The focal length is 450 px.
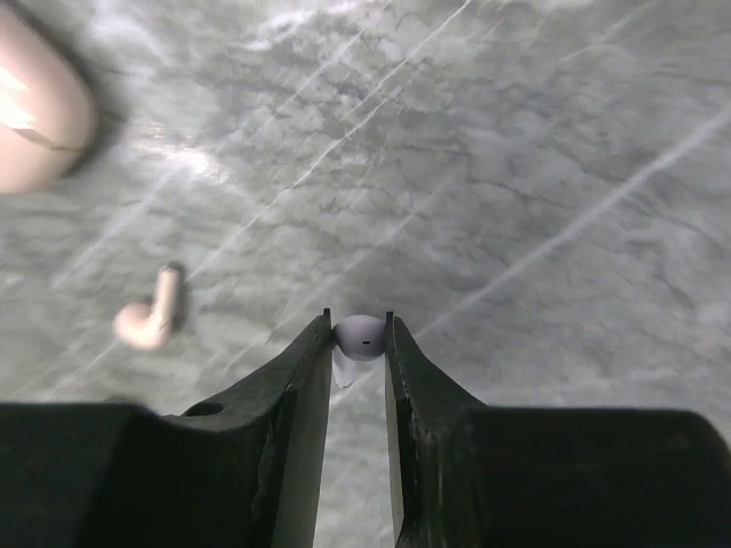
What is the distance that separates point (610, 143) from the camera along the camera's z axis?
0.475ft

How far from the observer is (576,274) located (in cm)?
16.5

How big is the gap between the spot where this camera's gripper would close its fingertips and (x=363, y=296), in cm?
1.9

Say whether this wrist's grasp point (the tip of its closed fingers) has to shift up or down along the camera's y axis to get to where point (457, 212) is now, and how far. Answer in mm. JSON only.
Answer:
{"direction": "up", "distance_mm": 38}

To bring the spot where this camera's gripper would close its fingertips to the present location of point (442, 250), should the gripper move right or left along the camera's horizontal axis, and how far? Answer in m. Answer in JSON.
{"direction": "right", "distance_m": 0.030}

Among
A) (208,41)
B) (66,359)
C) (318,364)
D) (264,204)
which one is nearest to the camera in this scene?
(318,364)

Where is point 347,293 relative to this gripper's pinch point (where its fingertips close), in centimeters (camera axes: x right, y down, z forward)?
(-0.4, -1.0, 1.6)

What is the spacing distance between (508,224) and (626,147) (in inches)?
1.74

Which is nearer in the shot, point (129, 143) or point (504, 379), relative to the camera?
point (129, 143)

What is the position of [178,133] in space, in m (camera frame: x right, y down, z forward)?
(-0.061, -0.043, 0.139)

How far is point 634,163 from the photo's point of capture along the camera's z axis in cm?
14.8

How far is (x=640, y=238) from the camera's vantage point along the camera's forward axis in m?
0.159

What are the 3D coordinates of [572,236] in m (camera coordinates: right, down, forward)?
(0.070, -0.012, 0.158)

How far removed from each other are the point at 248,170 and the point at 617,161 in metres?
0.121

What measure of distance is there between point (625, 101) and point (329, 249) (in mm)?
106

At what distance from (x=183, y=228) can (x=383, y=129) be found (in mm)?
75

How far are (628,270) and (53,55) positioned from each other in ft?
0.638

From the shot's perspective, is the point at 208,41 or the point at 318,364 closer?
the point at 318,364

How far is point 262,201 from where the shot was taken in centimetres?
14.9

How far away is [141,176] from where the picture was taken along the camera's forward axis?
0.474 ft

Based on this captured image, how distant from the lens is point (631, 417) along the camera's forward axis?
0.109ft

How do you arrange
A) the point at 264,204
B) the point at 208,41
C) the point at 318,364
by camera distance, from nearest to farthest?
the point at 318,364 → the point at 208,41 → the point at 264,204

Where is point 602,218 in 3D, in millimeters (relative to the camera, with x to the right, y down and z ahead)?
(80, -18, 156)

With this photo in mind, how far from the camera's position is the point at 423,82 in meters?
0.135

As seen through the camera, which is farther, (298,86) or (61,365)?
(61,365)

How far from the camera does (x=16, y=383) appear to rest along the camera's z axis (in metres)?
0.177

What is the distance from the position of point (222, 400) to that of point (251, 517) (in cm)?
2.4
